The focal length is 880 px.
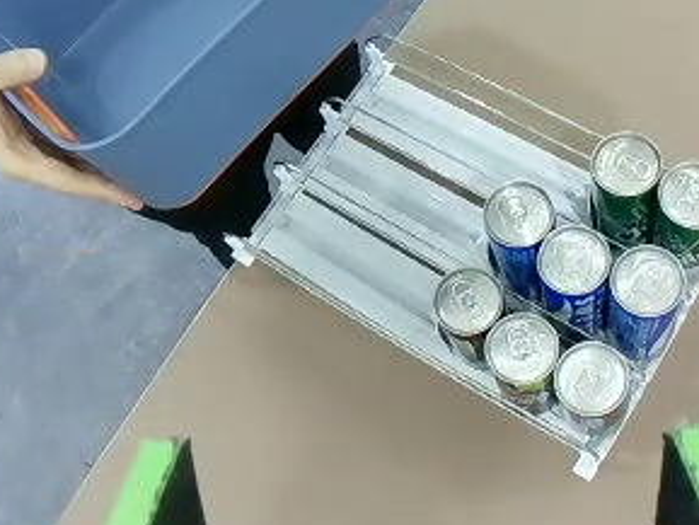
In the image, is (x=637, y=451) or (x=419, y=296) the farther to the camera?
(x=419, y=296)

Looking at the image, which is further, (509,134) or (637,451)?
(509,134)

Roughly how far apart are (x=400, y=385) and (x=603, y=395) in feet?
0.689

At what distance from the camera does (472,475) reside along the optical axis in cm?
69.3

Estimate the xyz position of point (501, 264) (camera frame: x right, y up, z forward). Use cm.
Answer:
(11.4, -0.2, 64.6)

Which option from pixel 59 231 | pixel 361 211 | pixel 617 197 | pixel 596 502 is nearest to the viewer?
pixel 617 197

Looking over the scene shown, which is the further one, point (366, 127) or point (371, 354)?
point (366, 127)

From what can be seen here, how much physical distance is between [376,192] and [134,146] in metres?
0.318

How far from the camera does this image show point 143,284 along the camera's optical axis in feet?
6.095

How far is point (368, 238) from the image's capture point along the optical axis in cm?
77.8

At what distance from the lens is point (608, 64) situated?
77.8 cm

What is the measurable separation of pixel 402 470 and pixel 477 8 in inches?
17.77

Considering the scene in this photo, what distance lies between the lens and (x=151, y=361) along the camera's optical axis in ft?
5.881

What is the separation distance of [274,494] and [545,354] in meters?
0.281

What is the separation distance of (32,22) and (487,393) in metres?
0.462

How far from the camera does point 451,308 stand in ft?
2.015

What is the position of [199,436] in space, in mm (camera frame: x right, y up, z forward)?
(-135, -156, 764)

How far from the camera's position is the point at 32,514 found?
1734 millimetres

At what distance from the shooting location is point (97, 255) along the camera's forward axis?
191.3cm

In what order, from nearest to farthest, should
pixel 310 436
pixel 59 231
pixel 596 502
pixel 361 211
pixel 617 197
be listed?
pixel 617 197, pixel 596 502, pixel 310 436, pixel 361 211, pixel 59 231

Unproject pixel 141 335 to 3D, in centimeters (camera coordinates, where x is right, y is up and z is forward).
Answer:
(-44.2, -15.8, 181.7)

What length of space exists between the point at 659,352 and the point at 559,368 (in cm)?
13.7

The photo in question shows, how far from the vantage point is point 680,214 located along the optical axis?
57.3cm
